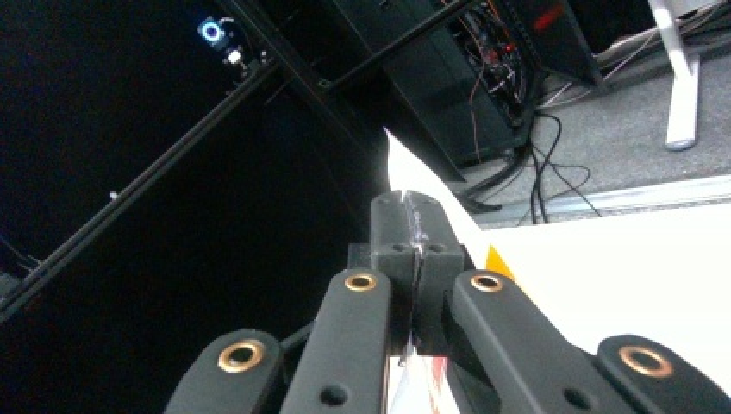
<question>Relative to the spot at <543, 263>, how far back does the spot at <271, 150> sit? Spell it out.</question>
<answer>Three feet</answer>
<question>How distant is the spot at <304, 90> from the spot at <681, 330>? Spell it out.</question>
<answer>Four feet</answer>
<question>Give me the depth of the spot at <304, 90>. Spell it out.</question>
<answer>Four feet</answer>
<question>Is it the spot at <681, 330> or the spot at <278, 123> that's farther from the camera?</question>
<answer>The spot at <278, 123></answer>
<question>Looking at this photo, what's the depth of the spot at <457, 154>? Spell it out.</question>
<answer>Six feet</answer>
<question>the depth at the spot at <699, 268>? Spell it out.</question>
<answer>One foot</answer>
